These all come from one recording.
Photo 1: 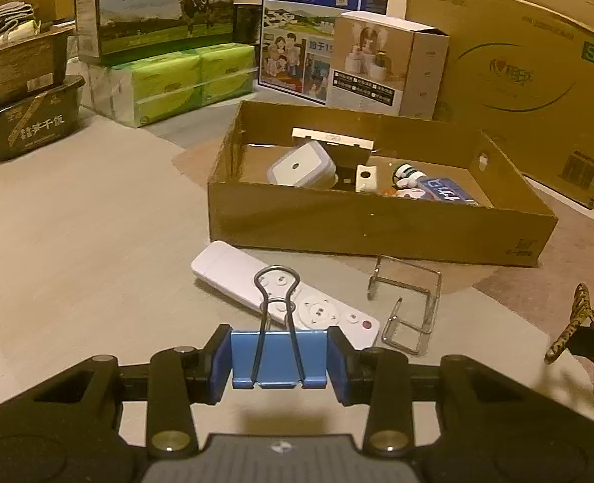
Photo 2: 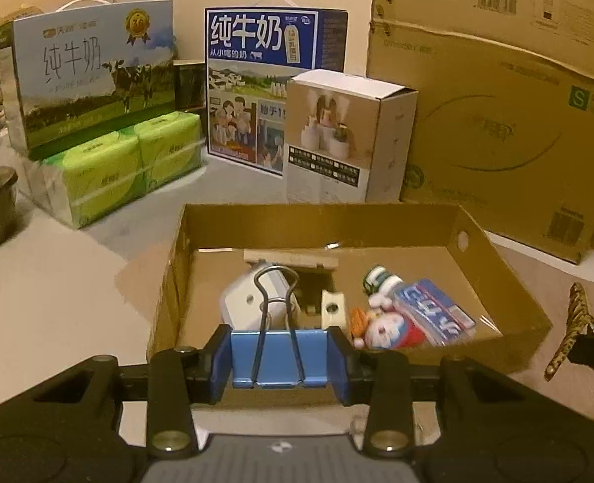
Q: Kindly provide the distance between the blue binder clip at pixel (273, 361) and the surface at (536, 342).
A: 27.4 cm
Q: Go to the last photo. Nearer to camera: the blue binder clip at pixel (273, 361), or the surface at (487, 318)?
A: the blue binder clip at pixel (273, 361)
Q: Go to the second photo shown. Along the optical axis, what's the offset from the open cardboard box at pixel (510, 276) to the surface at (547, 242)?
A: 13.8 cm
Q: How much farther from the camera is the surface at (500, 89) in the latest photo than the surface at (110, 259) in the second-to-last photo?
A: 11.9 cm
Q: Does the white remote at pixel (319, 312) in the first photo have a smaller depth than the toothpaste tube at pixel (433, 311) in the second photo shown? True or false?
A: true
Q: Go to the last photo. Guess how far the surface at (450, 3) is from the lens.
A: 39.6 cm
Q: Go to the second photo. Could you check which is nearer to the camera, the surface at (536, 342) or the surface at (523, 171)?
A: the surface at (536, 342)
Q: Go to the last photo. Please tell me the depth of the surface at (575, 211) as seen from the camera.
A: 42.6 cm
